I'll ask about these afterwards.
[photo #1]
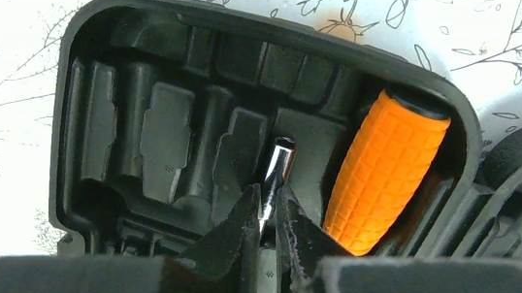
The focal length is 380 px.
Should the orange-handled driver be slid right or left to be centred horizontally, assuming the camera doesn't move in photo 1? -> left
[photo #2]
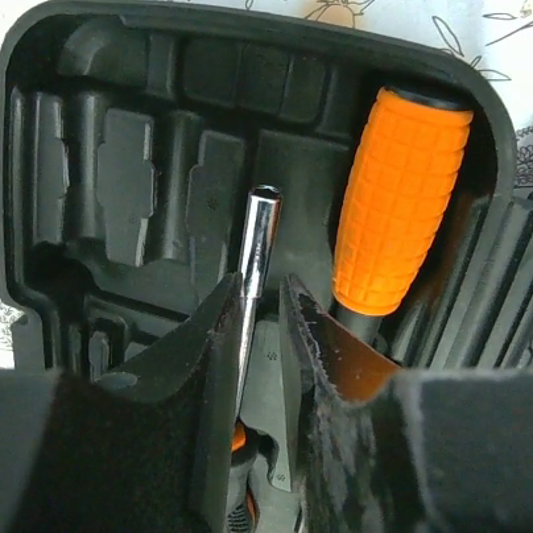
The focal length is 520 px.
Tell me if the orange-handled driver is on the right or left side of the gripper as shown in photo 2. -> right
